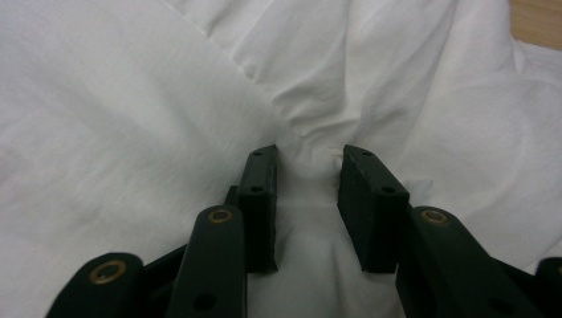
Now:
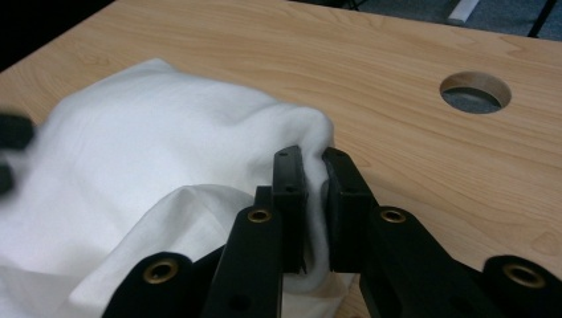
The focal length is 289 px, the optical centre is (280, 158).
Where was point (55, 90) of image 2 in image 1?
out of view
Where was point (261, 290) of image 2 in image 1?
on the gripper
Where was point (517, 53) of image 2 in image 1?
out of view
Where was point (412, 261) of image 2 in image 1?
on the gripper
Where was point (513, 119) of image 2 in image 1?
out of view
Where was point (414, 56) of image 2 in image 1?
out of view
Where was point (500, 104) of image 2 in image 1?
out of view
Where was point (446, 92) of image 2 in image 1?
out of view
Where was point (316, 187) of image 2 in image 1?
moved
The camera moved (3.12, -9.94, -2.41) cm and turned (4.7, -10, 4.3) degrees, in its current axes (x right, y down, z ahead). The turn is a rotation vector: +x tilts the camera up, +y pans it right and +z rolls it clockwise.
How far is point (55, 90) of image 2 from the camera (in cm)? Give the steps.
In image 1: out of view, so can't triangulate
Depth by eye ≈ 35.0 cm
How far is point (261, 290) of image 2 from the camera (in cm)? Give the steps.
In image 1: it moves with the camera, so can't triangulate
Depth by eye ≈ 5.0 cm
